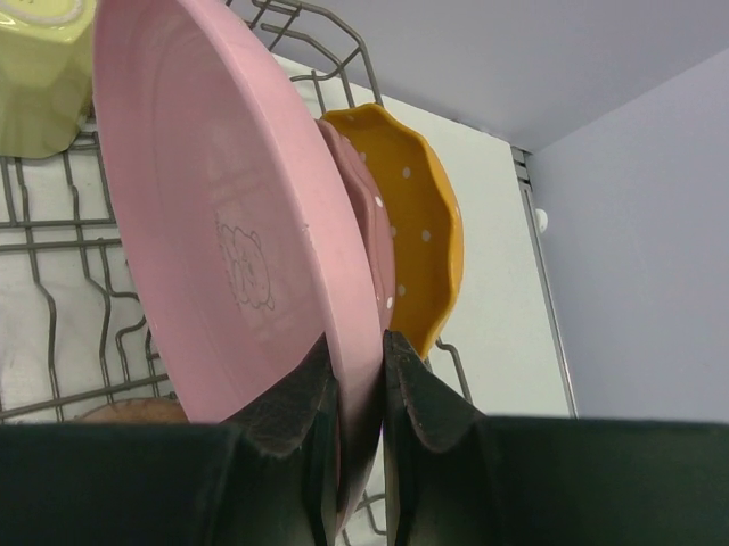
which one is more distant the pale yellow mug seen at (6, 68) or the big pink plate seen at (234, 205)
The pale yellow mug
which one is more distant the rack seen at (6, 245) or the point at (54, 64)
The rack seen at (6, 245)
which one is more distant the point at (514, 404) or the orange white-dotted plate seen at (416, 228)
The point at (514, 404)
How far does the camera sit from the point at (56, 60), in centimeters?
26.1 cm
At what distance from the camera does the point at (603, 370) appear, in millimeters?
676 mm
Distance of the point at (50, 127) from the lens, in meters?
0.307 m
